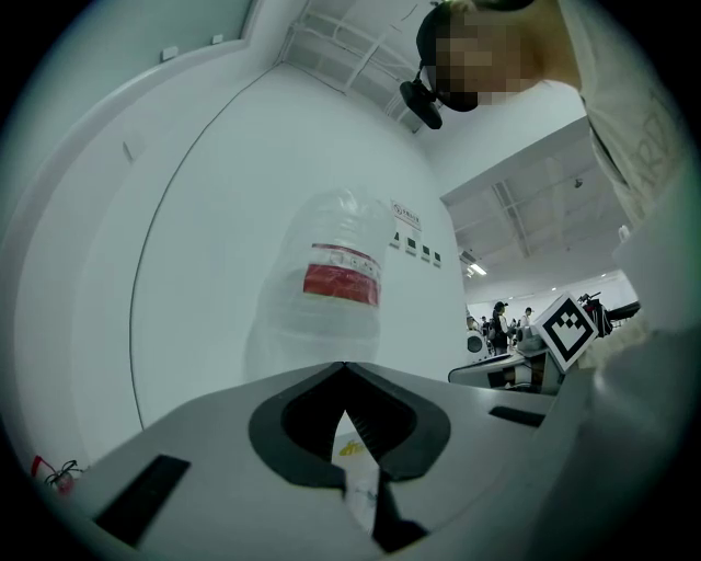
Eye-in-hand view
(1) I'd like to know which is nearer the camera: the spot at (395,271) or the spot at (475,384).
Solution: The spot at (475,384).
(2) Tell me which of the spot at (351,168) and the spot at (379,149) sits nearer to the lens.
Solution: The spot at (351,168).
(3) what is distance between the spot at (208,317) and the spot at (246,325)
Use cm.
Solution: 10.6 cm.
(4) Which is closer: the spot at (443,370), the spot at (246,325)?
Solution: The spot at (246,325).
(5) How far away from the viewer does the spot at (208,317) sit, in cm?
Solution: 34.7 cm.
